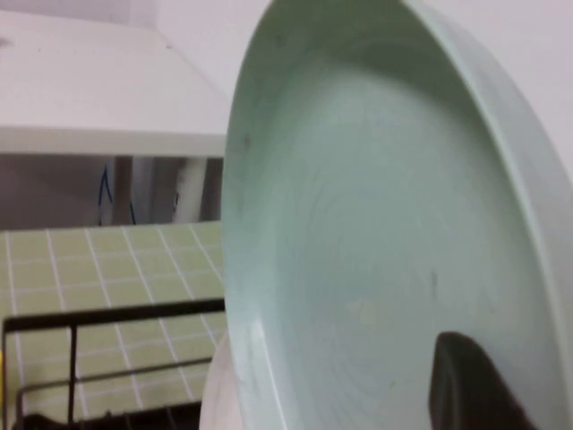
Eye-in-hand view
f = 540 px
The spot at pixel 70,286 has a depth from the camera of 53 cm.
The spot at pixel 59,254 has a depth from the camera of 57 cm.
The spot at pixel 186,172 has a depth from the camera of 78 cm.
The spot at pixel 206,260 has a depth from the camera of 61 cm.
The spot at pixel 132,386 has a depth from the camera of 44 cm.
